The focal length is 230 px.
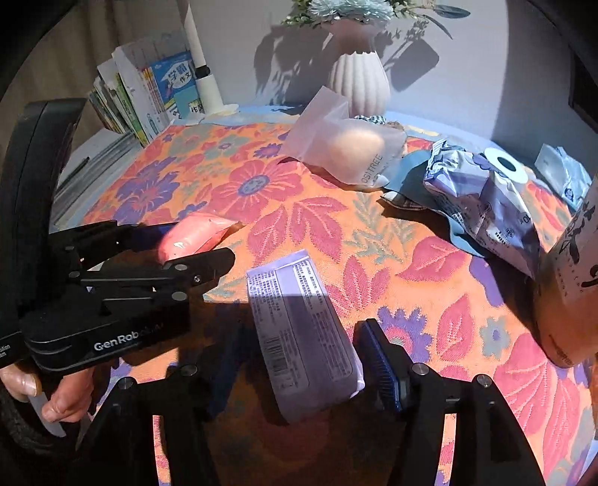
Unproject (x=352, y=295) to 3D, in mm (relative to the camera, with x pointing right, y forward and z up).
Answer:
(30, 134, -18)

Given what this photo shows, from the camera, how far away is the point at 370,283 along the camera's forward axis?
0.448 ft

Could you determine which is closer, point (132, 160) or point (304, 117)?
point (304, 117)

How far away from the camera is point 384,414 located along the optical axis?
91mm

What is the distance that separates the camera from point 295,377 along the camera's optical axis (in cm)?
9.2

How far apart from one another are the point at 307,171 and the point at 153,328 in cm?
19.4

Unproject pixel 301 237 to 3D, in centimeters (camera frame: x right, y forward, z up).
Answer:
(0.0, 16.5, 2.0)

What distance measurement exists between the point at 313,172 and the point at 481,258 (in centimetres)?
16.9

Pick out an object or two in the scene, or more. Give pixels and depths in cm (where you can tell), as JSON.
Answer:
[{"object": "pink pack", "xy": [194, 233], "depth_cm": 14.8}, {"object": "purple printed pack", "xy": [302, 329], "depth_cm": 10.3}, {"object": "tape roll", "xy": [504, 164]}]

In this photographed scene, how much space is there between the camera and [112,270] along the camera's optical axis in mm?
84

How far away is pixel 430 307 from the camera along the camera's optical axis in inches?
4.75

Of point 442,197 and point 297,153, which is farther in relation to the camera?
point 297,153

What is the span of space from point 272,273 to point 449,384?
103mm

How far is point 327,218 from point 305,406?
0.131m

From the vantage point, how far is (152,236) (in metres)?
0.150

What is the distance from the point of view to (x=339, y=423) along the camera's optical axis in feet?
0.303

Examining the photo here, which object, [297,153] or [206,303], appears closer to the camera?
[206,303]

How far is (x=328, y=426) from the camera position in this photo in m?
0.092
